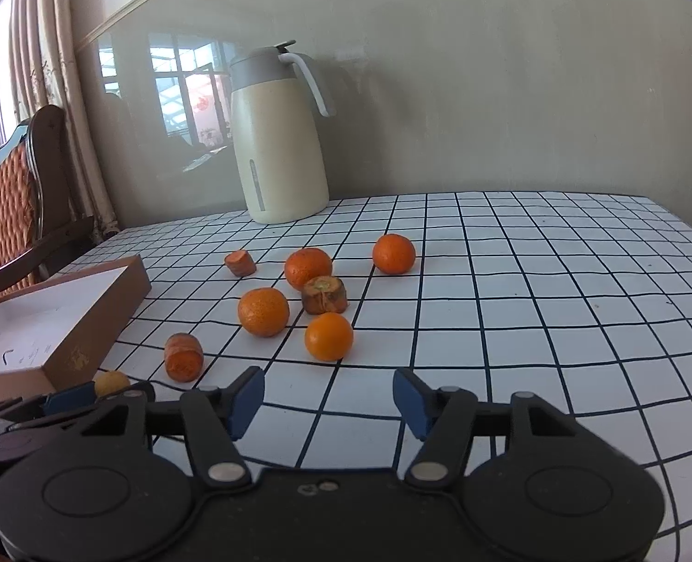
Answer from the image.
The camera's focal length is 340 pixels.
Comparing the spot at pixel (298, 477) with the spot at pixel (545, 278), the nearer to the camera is the spot at pixel (298, 477).
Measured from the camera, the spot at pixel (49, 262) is 57.7 cm away.
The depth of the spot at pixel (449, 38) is 43.5 cm.
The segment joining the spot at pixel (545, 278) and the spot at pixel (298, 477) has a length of 28.3 cm.
